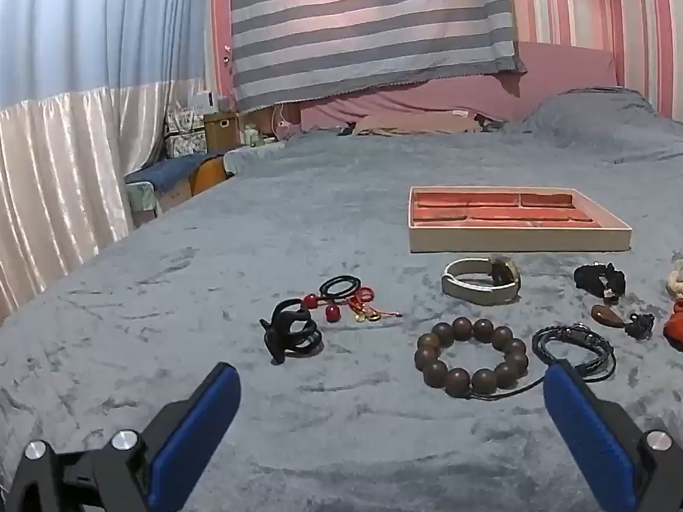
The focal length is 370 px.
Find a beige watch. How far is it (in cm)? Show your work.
Pixel: (503, 273)
Opposite edges: (441, 283), (520, 279)
Size in pixels = √((520 - 441)² + (283 - 279)²) = 79 px
Actual size ≈ 8.3 cm
Distance from the camera = focal length × actual size / size in pixels = 370 × 8.3 / 79 = 38.9 cm
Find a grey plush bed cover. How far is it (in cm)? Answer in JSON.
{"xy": [360, 503], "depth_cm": 17.5}
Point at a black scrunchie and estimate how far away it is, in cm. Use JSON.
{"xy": [604, 281], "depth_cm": 39.1}
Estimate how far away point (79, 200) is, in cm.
114.9
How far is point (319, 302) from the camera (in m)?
0.397
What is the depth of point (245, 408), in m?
0.250
